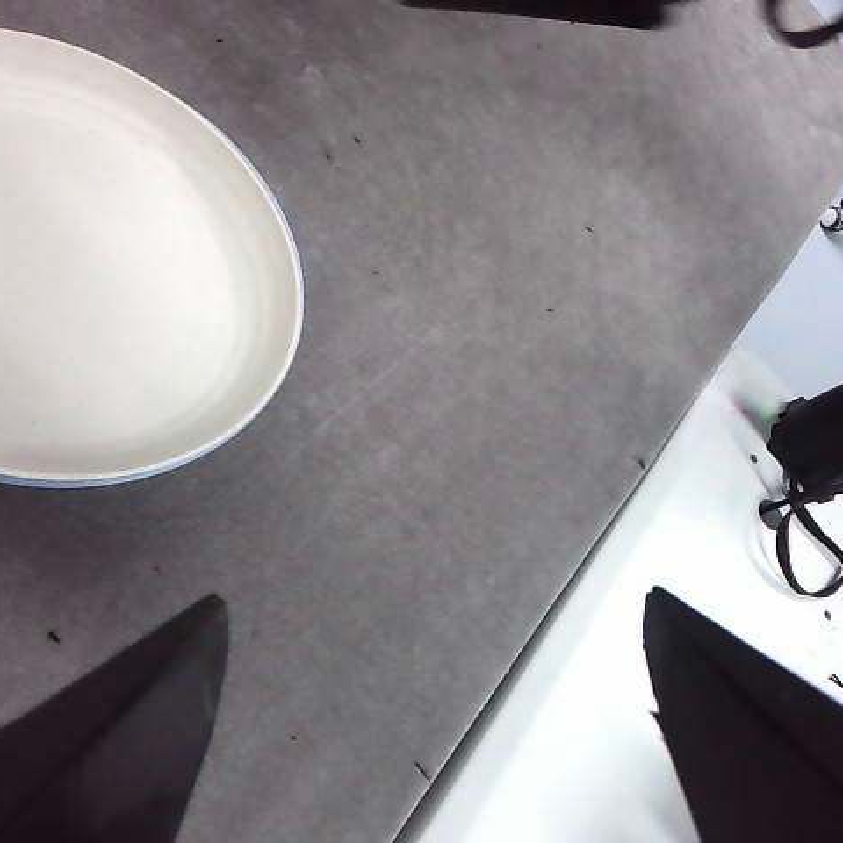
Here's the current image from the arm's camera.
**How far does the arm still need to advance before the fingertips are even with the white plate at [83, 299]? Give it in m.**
0.224 meters

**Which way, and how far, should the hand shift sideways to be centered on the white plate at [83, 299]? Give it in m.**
left 0.148 meters

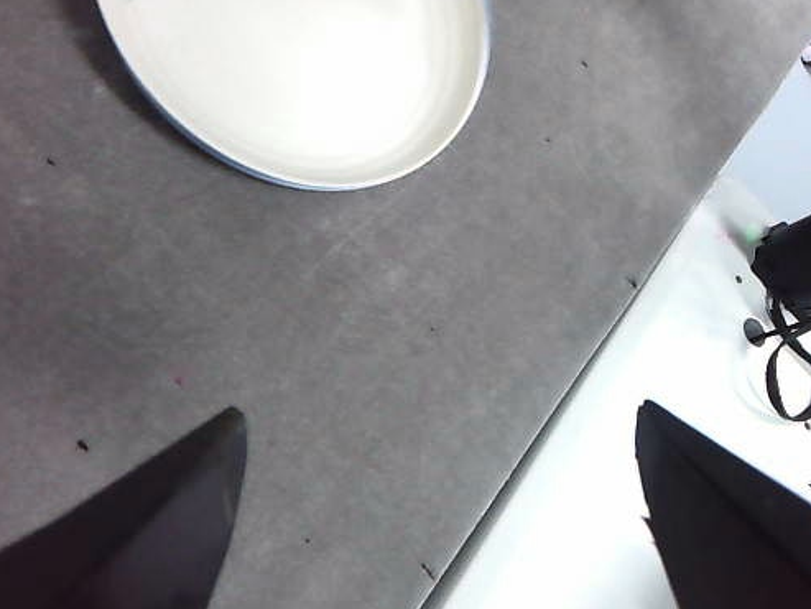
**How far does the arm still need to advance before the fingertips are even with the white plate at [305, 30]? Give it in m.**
0.324 meters

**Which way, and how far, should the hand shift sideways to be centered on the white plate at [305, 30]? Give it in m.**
left 0.077 meters

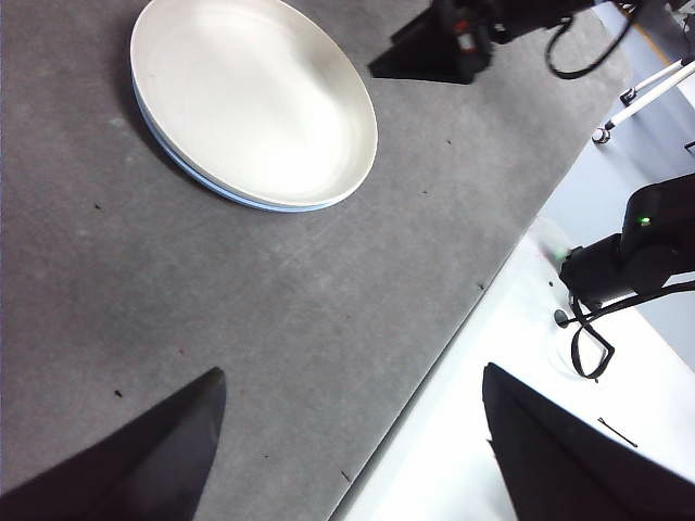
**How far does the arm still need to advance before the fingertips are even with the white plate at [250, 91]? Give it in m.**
0.336 meters

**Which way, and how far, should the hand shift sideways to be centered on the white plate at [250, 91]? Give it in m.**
left 0.090 meters

